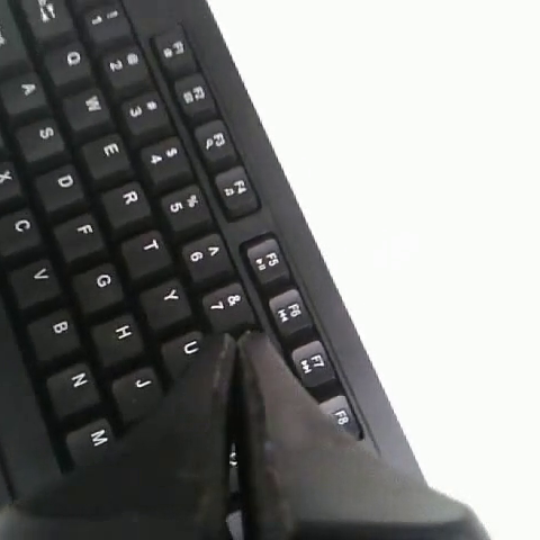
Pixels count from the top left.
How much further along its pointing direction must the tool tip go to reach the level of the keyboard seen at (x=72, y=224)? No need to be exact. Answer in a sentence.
The forward distance from the fingertips along the gripper's axis to the keyboard seen at (x=72, y=224) is 8 centimeters.

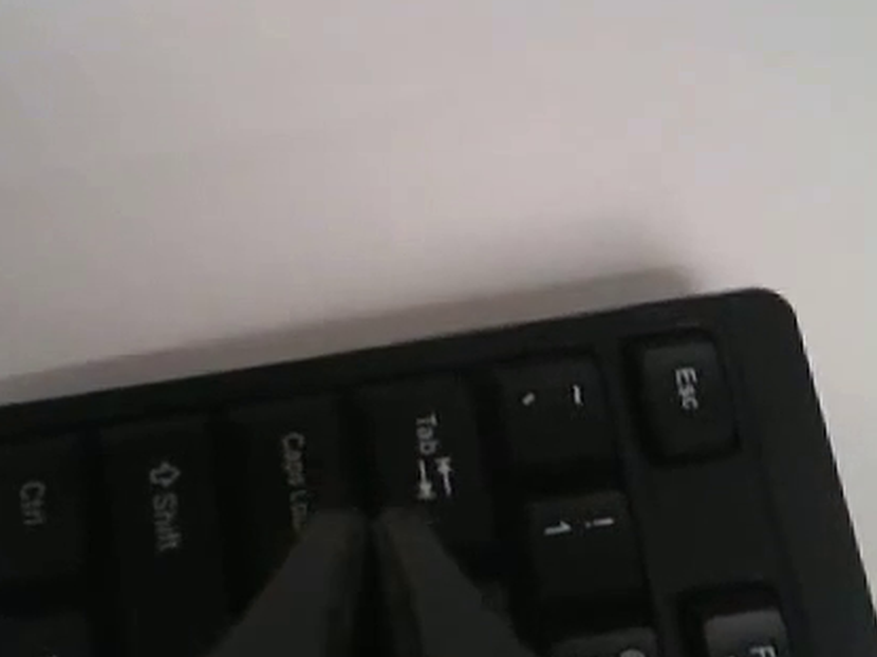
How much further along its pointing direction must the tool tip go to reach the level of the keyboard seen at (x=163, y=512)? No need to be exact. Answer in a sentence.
The forward distance from the fingertips along the gripper's axis to the keyboard seen at (x=163, y=512) is 3 centimeters.

